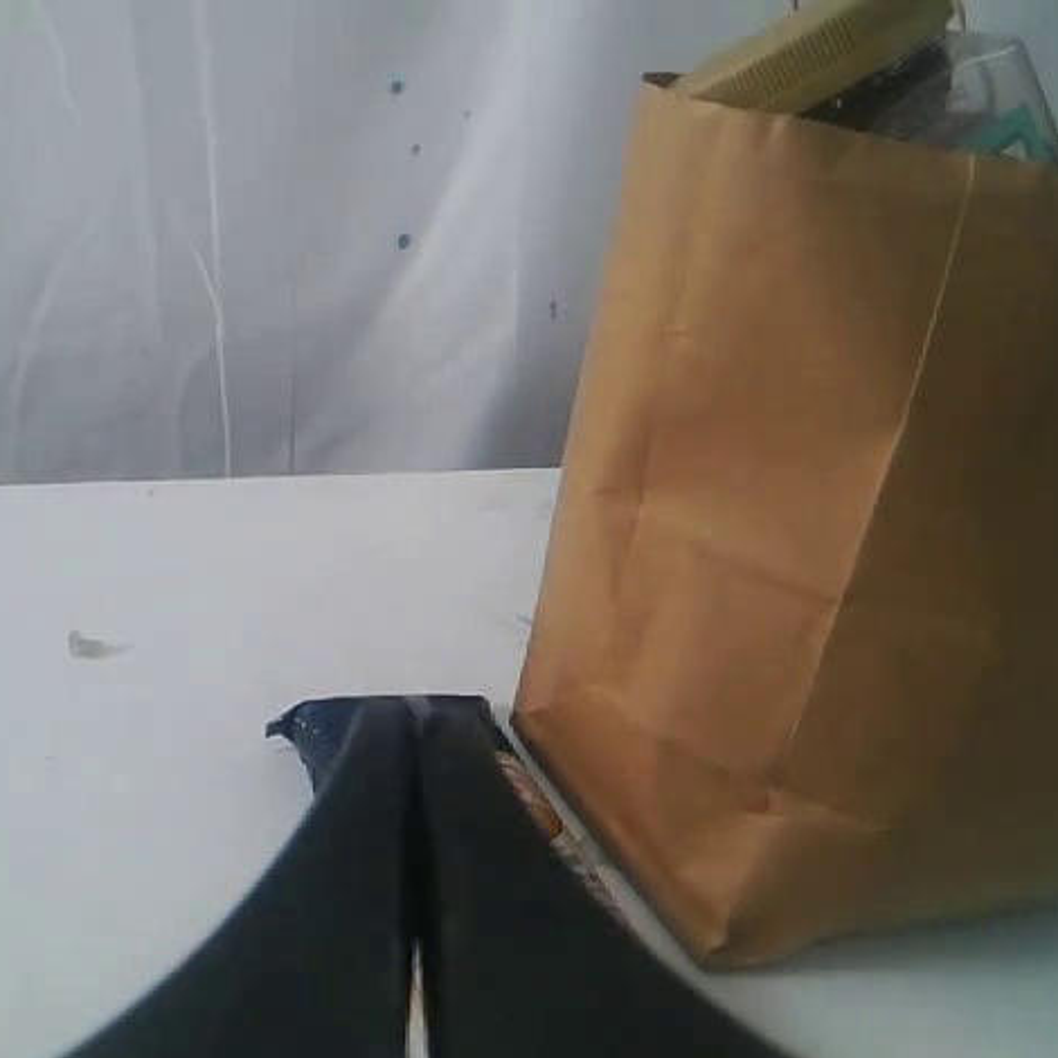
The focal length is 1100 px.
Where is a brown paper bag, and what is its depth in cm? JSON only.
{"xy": [822, 687], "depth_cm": 33.2}
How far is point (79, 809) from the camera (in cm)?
43.0
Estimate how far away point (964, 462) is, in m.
0.305
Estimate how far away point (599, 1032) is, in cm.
6.3
